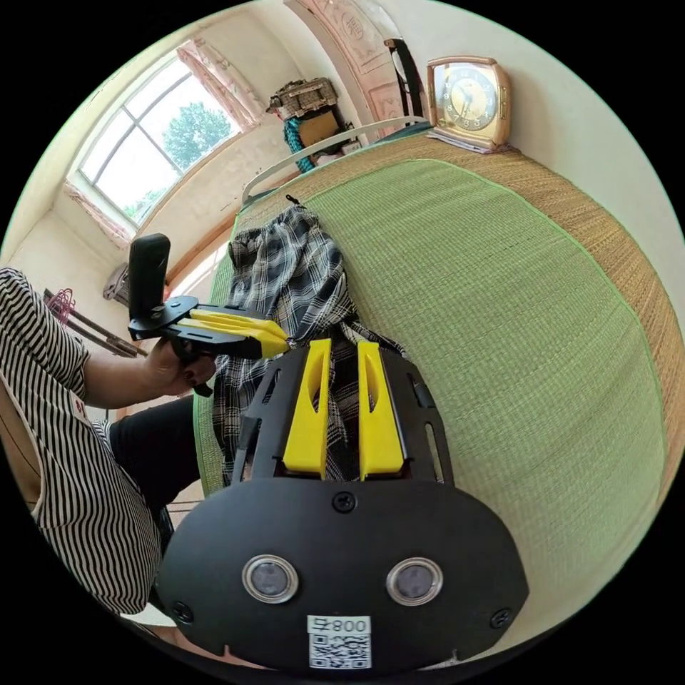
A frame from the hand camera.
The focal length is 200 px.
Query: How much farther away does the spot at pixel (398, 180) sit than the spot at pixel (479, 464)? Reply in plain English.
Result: The camera's distance to the spot at pixel (398, 180) is greater than its distance to the spot at pixel (479, 464) by 8.3 in.
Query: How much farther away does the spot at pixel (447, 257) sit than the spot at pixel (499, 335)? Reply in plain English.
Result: The camera's distance to the spot at pixel (447, 257) is greater than its distance to the spot at pixel (499, 335) by 2.3 in.
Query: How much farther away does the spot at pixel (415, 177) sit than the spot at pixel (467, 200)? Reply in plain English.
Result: The camera's distance to the spot at pixel (415, 177) is greater than its distance to the spot at pixel (467, 200) by 3.0 in.
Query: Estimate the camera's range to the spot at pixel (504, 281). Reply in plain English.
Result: From the viewpoint of this photo, the spot at pixel (504, 281) is 7.5 in away.
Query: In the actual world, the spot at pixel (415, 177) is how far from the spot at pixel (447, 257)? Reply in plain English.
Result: The vector from the spot at pixel (415, 177) to the spot at pixel (447, 257) has a length of 11.0 in.
